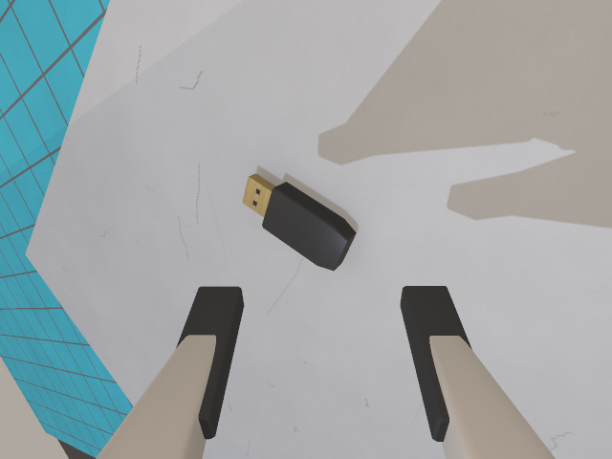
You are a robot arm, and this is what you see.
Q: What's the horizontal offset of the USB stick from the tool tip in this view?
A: Close to 0.7 centimeters to the left.
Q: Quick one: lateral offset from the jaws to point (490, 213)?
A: Looks like 4.6 centimeters to the right.
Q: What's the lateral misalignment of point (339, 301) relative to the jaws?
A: Maybe 0.8 centimeters to the right.
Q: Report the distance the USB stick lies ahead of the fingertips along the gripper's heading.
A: Estimated 4.5 centimeters.
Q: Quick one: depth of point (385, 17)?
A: Estimated at 10.4 centimeters.
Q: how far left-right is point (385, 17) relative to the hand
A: 1.6 centimeters to the right or so.
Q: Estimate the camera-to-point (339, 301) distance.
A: It's roughly 15.1 centimeters from the lens.
